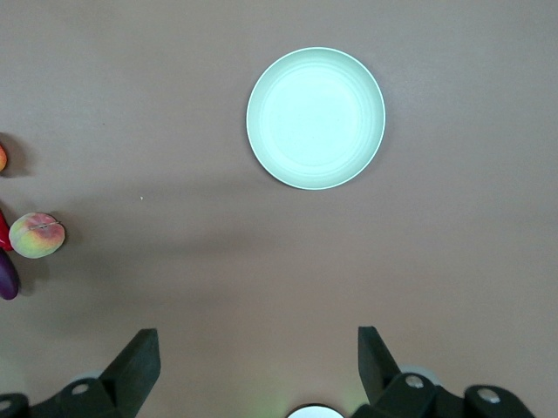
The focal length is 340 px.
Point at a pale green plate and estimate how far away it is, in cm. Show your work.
Position in the image: (316, 112)
Opposite edges: (316, 47), (316, 189)
Apparent span = 189 - 47 = 142 px
Real span ≈ 22.3 cm
Distance from the camera = focal length · real span / apparent span = 340 · 22.3 / 142 = 53.4 cm
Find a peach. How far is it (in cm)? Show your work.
Position in the image: (37, 234)
Opposite edges: (19, 218), (52, 252)
Apparent span = √((52 - 19)² + (252 - 218)²) = 47 px
Real span ≈ 7.6 cm
Distance from the camera = focal length · real span / apparent span = 340 · 7.6 / 47 = 55.0 cm
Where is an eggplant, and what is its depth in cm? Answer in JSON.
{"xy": [9, 274], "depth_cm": 62.5}
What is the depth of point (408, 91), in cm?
54.5
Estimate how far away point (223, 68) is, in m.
0.549
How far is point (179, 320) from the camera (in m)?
0.657
